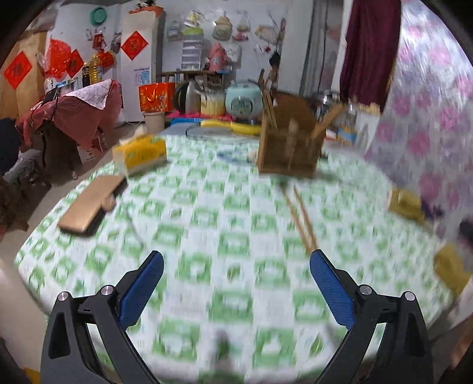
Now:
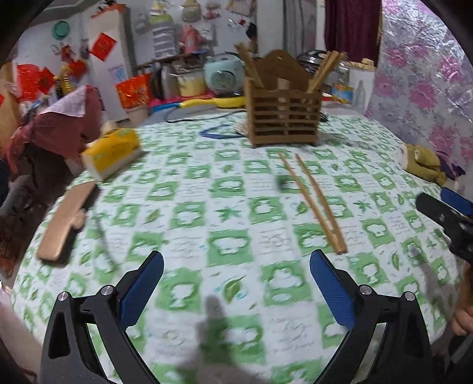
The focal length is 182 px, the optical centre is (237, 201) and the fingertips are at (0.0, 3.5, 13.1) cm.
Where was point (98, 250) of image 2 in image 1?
[126, 230]
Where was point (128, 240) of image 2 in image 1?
[154, 227]
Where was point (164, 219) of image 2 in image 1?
[185, 217]
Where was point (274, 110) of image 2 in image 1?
[282, 147]
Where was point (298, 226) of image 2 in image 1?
[286, 239]
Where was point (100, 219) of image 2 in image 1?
[128, 207]
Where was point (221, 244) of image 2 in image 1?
[228, 241]
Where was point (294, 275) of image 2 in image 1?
[278, 271]
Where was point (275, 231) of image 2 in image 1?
[269, 239]
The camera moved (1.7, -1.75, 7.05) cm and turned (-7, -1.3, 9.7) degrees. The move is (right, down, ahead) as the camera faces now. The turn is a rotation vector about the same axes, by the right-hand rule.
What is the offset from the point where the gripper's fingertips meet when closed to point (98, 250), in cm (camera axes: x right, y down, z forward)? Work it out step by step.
In image 1: (126, 230)
Lens distortion: too large to triangulate
Depth: about 15.4 cm
Right of the camera: about -15.5 cm
Down from the camera: about 5.6 cm
From the fingertips = (right, down, depth) - fingertips = (-15.5, 5.6, 15.4) - (0.0, 3.5, 13.1) = (-15.5, 2.1, 2.3) cm
Between the fingers? no
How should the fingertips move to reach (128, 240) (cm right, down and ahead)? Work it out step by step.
In image 1: (154, 227)
Lens distortion: too large to triangulate
Depth: about 18.5 cm
Right of the camera: about -13.0 cm
Down from the camera: about 4.6 cm
From the fingertips = (right, down, depth) - fingertips = (-13.0, 4.6, 18.5) - (0.0, 3.5, 13.1) = (-13.0, 1.1, 5.4) cm
Between the fingers? no
